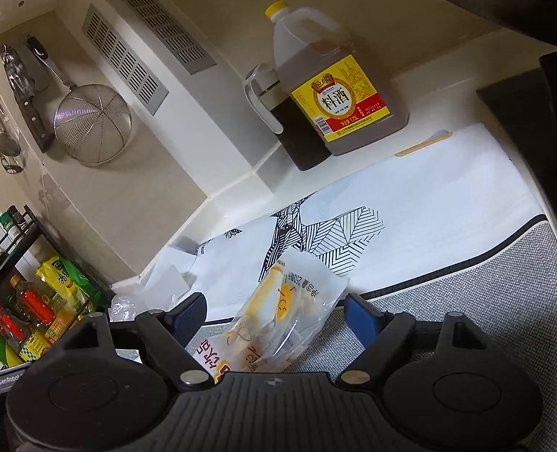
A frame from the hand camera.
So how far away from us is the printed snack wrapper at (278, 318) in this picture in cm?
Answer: 15.9 centimeters.
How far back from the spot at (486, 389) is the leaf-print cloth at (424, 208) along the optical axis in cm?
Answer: 12.1 centimeters.
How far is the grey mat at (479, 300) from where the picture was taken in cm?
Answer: 9.2 centimeters.
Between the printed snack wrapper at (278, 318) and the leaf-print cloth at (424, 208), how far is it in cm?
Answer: 11.8 centimeters.
